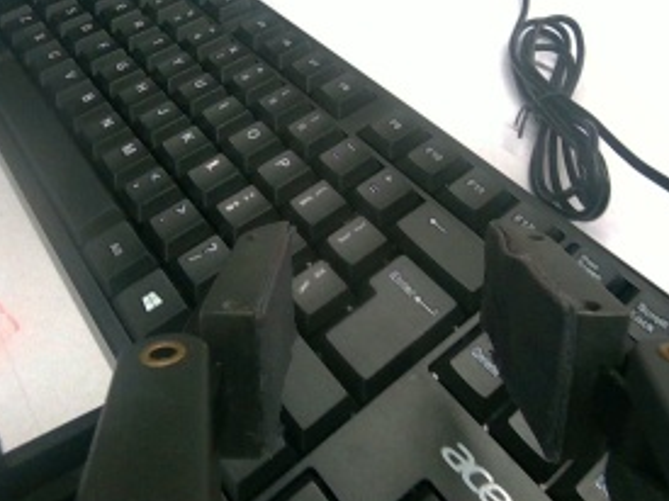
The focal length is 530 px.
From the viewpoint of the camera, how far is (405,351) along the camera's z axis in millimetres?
137

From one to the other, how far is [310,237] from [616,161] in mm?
123

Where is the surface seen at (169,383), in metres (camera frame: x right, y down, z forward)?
(-0.020, 0.016, 0.065)

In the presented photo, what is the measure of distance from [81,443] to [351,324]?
0.083 m

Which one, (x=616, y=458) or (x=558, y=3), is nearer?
(x=616, y=458)

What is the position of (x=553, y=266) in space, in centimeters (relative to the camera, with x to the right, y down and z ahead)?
(3.4, 0.2, 8.2)

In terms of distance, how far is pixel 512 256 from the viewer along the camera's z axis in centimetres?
8.8

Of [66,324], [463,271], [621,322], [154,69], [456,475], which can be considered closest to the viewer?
[621,322]

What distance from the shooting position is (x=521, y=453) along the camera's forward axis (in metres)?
0.123

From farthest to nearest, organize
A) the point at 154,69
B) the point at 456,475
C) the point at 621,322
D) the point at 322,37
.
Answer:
the point at 322,37, the point at 154,69, the point at 456,475, the point at 621,322

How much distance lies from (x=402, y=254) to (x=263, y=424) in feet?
0.296

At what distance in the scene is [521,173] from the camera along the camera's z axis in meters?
0.198

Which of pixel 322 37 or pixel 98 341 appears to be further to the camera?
pixel 322 37

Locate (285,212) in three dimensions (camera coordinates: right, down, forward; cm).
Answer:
(-1.5, -1.2, 16.8)

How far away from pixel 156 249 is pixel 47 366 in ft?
0.156

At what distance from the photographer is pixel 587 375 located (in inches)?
2.89

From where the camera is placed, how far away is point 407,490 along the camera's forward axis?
12.2 centimetres

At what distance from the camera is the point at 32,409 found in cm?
15.4

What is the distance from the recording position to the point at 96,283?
160 millimetres

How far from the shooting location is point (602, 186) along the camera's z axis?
0.545ft

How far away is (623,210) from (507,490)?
0.371ft

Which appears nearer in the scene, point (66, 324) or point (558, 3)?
point (66, 324)
